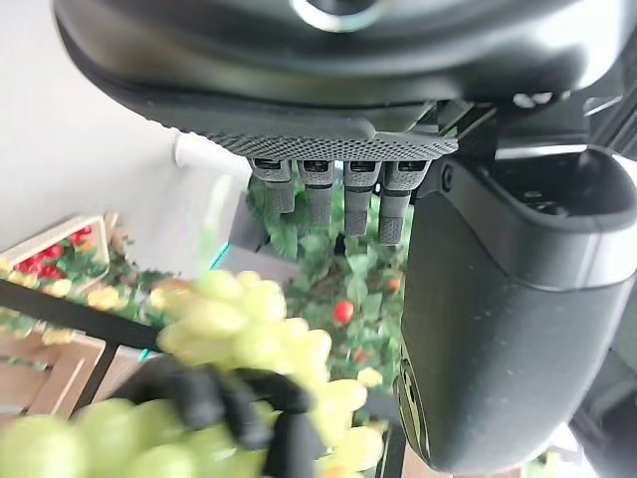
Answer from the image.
Query: Please tell me the depth of the spot at (517,399) as seen from the camera.
Result: About 66 millimeters
Query: Please tell me the depth of the spot at (573,50) as seen from the camera.
Result: About 42 millimeters
Query: Please tell me the depth of the spot at (57,438) as seen from the camera.
Result: About 89 millimeters
